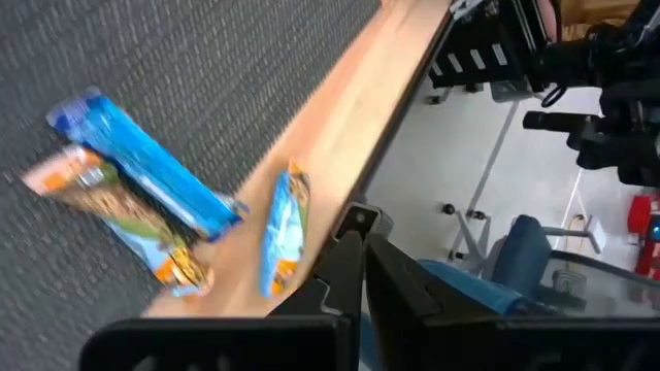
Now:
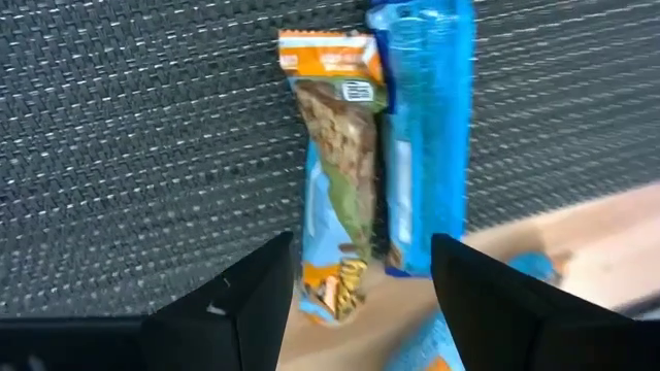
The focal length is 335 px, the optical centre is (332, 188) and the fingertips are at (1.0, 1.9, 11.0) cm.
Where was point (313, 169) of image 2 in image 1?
[111, 226]
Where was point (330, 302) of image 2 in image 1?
[184, 279]
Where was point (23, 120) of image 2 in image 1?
out of view
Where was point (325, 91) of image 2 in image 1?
[74, 190]
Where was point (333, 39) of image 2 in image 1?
[57, 163]
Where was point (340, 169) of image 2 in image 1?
[117, 215]
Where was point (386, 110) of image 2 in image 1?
[118, 170]
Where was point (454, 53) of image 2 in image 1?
[123, 129]
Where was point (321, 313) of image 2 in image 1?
[189, 290]
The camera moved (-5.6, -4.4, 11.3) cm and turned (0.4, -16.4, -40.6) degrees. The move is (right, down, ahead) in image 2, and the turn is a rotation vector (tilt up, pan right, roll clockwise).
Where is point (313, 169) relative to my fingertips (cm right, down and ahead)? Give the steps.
Same point in image 1: (111, 226)
Lens distortion: small
With the camera's turn undone = (111, 226) rotated by (-0.4, 16.4, 40.6) degrees = (246, 120)
Disparity in x = 246 − 313 = -67 px
Pixels from centre = 246 − 332 = -86 px
Depth = (focal length × move right − pixels from centre × move ahead) ÷ disparity = (335 × (-5.6) − (-86) × 11.3) ÷ (-67) = (-1876 − (-971.8)) ÷ (-67) = -904.2 ÷ (-67) = 13.5 cm
Right of the camera = (x − centre x) × depth ÷ focal length = (313 − 332) × 13.5 ÷ 335 = -0.8 cm
Down from the camera = (y − centre y) × depth ÷ focal length = (169 − 188) × 13.5 ÷ 335 = -0.8 cm
From the fingertips = (right, down, depth) − fingertips = (-0.8, -0.8, 13.5) − (1.0, 1.9, 11.0) = (-1.8, -2.7, 2.5) cm
Would the fingertips close on that exact spot? no
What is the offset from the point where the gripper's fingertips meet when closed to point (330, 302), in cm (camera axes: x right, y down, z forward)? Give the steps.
Same point in image 1: (184, 279)
Lens distortion: small
With the camera's turn undone = (184, 279) rotated by (-0.4, 16.4, 40.6) degrees = (260, 196)
Disparity in y = 196 − 302 = -106 px
Pixels from centre = 196 − 188 = 8 px
Depth = (focal length × move down − pixels from centre × move ahead) ÷ disparity = (335 × (-4.4) − 8 × 11.3) ÷ (-106) = (-1474 − 90.4) ÷ (-106) = -1564.4 ÷ (-106) = 14.8 cm
Right of the camera = (x − centre x) × depth ÷ focal length = (330 − 332) × 14.8 ÷ 335 = -0.1 cm
Down from the camera = (y − centre y) × depth ÷ focal length = (302 − 188) × 14.8 ÷ 335 = 5.0 cm
From the fingertips = (right, down, depth) − fingertips = (-0.1, 5.0, 14.8) − (1.0, 1.9, 11.0) = (-1.1, 3.1, 3.8) cm
Would the fingertips close on that exact spot? no
